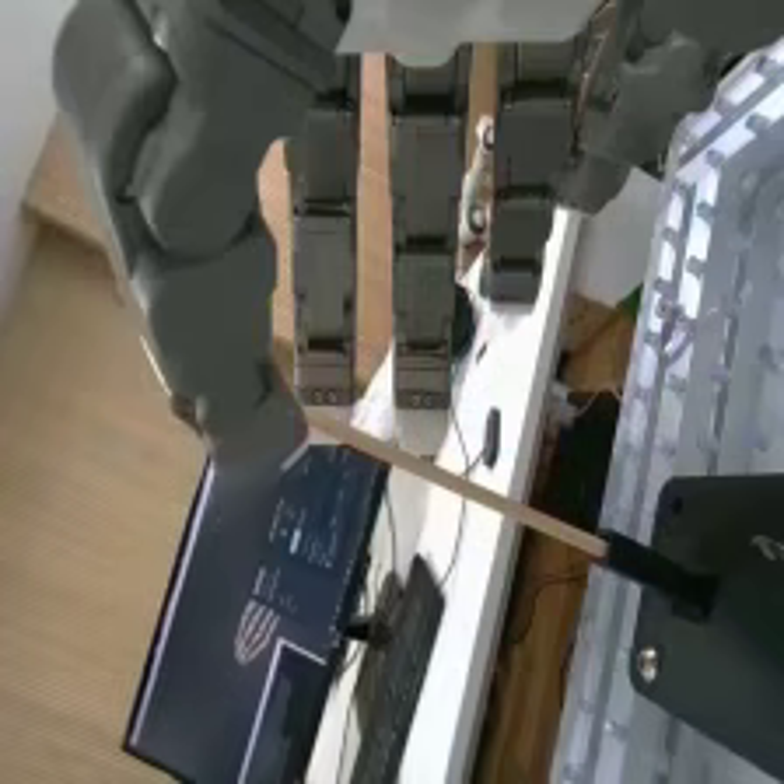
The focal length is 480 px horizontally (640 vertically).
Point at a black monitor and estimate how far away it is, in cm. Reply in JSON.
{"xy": [264, 586], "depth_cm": 85.9}
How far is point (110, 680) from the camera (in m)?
2.275
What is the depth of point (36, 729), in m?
2.211
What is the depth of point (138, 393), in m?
2.424
